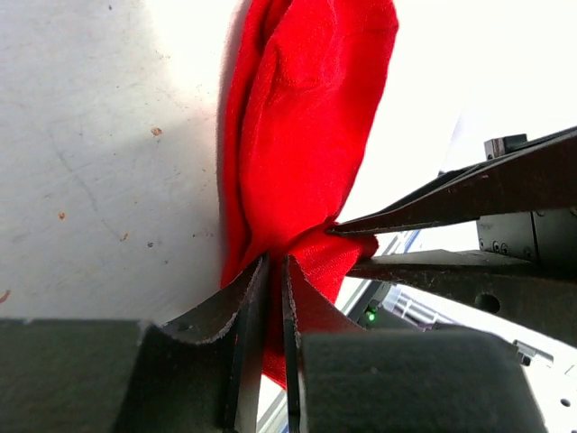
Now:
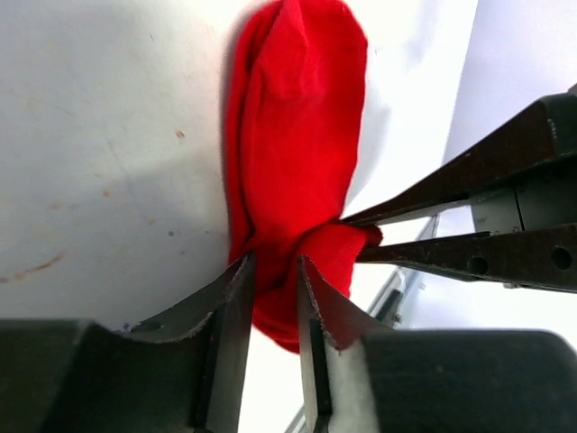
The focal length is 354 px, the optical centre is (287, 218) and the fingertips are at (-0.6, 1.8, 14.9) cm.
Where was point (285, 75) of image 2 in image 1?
[304, 58]
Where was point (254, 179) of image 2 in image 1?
[253, 177]
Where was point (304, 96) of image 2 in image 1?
[322, 84]
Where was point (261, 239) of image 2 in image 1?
[259, 244]
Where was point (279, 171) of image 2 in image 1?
[282, 163]
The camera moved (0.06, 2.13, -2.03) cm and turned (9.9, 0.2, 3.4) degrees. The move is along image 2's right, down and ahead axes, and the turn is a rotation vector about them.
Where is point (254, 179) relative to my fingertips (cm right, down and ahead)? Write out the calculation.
Match in image 1: (253, 177)
Lens distortion: small
Without the rotation = (253, 177) rotated by (-9.9, -0.2, -3.4) degrees = (251, 240)
Shift in y = 240 - 179 = 61 px
Pixels from centre = 240 - 218 = 22 px
Depth = (focal length · move down - pixels from centre · move ahead) / shift = (354 · 2.13 - 22 · (-2.03)) / 61 = (754.02 - (-44.66)) / 61 = 798.68 / 61 = 13.1 cm
Right of the camera = (x - centre x) · depth / focal length = (254 - 287) · 13.1 / 354 = -1.2 cm
Down from the camera = (y - centre y) · depth / focal length = (179 - 218) · 13.1 / 354 = -1.4 cm
From the fingertips = (right, down, depth) - fingertips = (-1.2, -1.4, 13.1) - (-0.6, 1.8, 14.9) = (-0.6, -3.2, -1.8) cm
Would the fingertips close on that exact spot? no
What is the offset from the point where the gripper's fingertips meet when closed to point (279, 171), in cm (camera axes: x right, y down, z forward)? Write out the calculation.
Match in image 1: (282, 163)
Lens distortion: small
Without the rotation = (282, 163) rotated by (-9.9, -0.2, -3.4) degrees = (279, 225)
Shift in y = 225 - 171 = 54 px
Pixels from centre = 225 - 218 = 7 px
Depth = (focal length · move down - pixels from centre · move ahead) / shift = (354 · 2.13 - 7 · (-2.03)) / 54 = (754.02 - (-14.21)) / 54 = 768.23 / 54 = 14.2 cm
Right of the camera = (x - centre x) · depth / focal length = (279 - 287) · 14.2 / 354 = -0.3 cm
Down from the camera = (y - centre y) · depth / focal length = (171 - 218) · 14.2 / 354 = -1.9 cm
From the fingertips = (right, down, depth) - fingertips = (-0.3, -1.9, 14.2) - (-0.6, 1.8, 14.9) = (0.3, -3.7, -0.7) cm
Would the fingertips close on that exact spot? no
